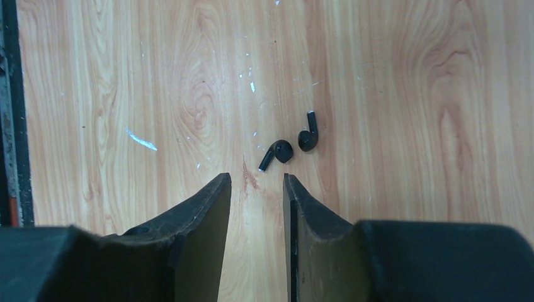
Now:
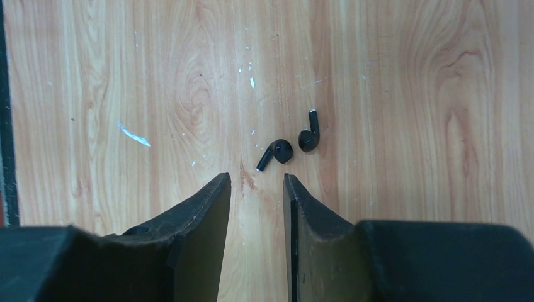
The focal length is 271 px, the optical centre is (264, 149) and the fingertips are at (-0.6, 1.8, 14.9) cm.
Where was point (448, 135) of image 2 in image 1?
[441, 131]
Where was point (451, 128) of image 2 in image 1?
[445, 125]
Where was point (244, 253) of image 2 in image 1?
[249, 251]
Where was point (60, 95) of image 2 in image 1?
[71, 104]
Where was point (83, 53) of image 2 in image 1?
[92, 64]
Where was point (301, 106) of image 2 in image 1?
[300, 107]
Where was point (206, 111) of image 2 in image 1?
[209, 115]
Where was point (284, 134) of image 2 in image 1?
[284, 135]
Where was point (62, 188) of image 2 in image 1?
[74, 192]
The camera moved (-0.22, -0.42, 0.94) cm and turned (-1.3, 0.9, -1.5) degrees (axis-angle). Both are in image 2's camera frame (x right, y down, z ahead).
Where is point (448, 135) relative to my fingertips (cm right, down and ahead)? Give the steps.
In image 1: (441, 131)
Lens distortion: small
Corrected for the turn = (441, 131) rotated by (1.3, -0.9, 1.5) degrees = (436, 130)
Shift in x = 436 - 448 = -12 px
Pixels from centre = 436 - 264 = 172 px
Depth = (focal length × move right - pixels from centre × move ahead) / shift = (271 × (-0.22) - 172 × 0.94) / (-12) = (-59.62 - 161.68) / (-12) = -221.3 / (-12) = 18.4 cm
Right of the camera = (x - centre x) × depth / focal length = (448 - 264) × 18.4 / 271 = 12.5 cm
Down from the camera = (y - centre y) × depth / focal length = (135 - 149) × 18.4 / 271 = -1.0 cm
Offset = (right, down, depth) - fingertips = (12.5, -1.0, 18.4) - (-0.6, 1.8, 14.9) = (13.1, -2.8, 3.5) cm
Is that point where the fingertips would close? no
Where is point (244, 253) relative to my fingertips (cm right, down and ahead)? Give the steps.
In image 1: (249, 251)
Lens distortion: small
Corrected for the turn = (249, 251) rotated by (1.3, -0.9, 1.5) degrees = (242, 244)
Shift in y = 244 - 253 = -9 px, too small to triangulate
Estimated depth ≈ 21.4 cm
Right of the camera = (x - centre x) × depth / focal length = (244 - 264) × 21.4 / 271 = -1.6 cm
Down from the camera = (y - centre y) × depth / focal length = (253 - 149) × 21.4 / 271 = 8.2 cm
Offset = (right, down, depth) - fingertips = (-1.6, 8.2, 21.4) - (-0.6, 1.8, 14.9) = (-1.0, 6.4, 6.5) cm
Is that point where the fingertips would close? no
